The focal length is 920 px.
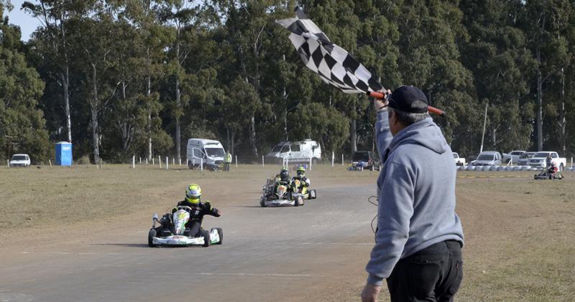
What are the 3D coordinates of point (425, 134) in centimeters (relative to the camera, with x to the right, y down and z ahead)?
(78, -10, 520)

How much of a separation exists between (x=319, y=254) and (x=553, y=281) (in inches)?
198

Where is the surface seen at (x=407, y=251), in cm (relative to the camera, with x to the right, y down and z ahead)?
(66, 56, 509)

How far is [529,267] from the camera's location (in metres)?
12.9

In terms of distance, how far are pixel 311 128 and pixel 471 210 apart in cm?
4872

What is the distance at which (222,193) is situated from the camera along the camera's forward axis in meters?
37.7

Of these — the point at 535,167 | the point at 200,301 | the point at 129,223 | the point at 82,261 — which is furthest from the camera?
the point at 535,167

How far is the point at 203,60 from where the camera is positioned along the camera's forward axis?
7775 cm

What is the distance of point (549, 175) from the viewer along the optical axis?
4734 cm

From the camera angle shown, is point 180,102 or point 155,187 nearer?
point 155,187

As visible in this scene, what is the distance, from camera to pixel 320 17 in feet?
243

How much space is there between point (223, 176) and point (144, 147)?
2546 centimetres

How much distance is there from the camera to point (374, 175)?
5578 cm

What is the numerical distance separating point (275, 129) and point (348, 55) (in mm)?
70290

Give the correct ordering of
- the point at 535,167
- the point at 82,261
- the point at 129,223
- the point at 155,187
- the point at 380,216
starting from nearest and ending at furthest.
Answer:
the point at 380,216, the point at 82,261, the point at 129,223, the point at 155,187, the point at 535,167

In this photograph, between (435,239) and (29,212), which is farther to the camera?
(29,212)

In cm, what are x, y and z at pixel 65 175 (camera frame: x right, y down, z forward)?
(-1225, 137, 5072)

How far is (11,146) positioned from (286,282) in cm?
6390

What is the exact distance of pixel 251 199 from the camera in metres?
33.6

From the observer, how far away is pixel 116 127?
251ft

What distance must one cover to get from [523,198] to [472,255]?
58.2 feet

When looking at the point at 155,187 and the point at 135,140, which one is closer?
the point at 155,187

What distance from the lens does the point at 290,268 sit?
44.7 feet
